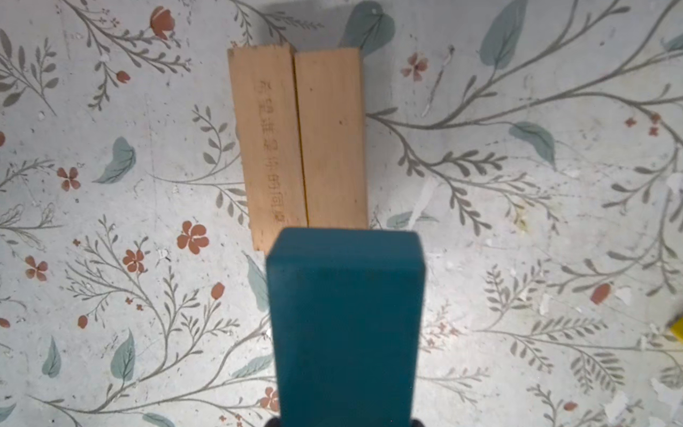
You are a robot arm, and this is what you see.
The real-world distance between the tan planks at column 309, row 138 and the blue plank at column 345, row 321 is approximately 8.9 cm.
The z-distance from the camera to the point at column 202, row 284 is 19.2 cm.
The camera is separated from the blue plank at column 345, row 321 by 6.8 cm.
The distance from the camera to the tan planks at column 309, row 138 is 14.3 cm.
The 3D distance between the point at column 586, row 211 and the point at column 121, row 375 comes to 26.2 cm.
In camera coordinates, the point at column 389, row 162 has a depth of 17.0 cm.
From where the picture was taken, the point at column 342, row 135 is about 14.1 cm away.
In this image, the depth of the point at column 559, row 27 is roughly 15.3 cm.
